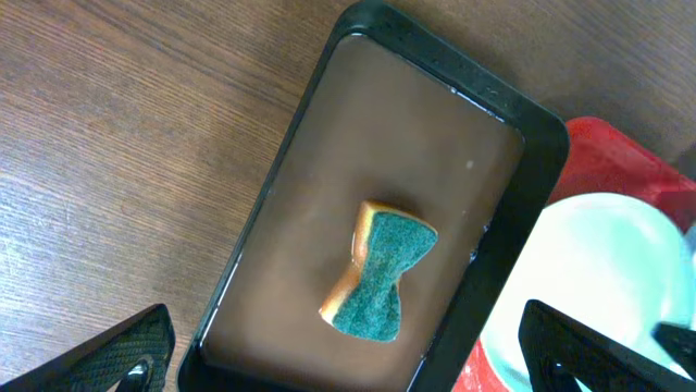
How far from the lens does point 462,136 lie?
0.900ft

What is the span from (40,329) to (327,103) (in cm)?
23.6

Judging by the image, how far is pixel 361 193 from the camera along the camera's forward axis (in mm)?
261

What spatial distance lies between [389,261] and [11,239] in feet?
0.77

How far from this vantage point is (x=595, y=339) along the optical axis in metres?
0.07

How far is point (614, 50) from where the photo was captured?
0.989 ft

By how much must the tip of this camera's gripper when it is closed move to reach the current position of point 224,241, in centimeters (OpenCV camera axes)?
(-8.6, -0.3, 14.7)

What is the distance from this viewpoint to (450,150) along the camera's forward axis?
10.78 inches

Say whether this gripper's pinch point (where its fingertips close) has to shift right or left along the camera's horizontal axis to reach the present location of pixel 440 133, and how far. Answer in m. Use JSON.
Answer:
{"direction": "right", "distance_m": 0.070}

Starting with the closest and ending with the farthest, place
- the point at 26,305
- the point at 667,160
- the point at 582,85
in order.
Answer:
the point at 26,305 < the point at 582,85 < the point at 667,160

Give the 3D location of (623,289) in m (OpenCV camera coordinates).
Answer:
(0.262, 0.089, 0.335)

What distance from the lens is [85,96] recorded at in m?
0.21

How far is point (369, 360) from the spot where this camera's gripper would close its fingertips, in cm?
21.3

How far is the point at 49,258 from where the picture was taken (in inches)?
8.58

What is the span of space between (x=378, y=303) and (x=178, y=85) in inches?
7.57

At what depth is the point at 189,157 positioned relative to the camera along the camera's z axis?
0.753 feet

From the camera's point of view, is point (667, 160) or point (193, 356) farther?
point (667, 160)

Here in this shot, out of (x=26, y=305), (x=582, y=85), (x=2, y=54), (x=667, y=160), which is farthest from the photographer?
(x=667, y=160)

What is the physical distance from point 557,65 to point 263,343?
0.32m

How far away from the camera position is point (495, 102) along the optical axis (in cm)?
26.6

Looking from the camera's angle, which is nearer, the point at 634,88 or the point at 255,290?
the point at 255,290

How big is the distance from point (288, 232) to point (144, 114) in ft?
0.39

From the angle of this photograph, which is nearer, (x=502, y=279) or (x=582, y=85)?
(x=502, y=279)

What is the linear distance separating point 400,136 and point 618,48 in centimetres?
21.5

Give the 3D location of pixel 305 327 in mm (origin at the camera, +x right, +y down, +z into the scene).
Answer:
(-35, 98, 266)

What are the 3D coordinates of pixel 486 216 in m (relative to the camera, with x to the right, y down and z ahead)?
(0.111, 0.016, 0.290)

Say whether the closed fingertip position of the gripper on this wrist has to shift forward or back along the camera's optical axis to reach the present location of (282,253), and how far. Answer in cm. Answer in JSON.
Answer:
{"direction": "forward", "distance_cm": 15.8}
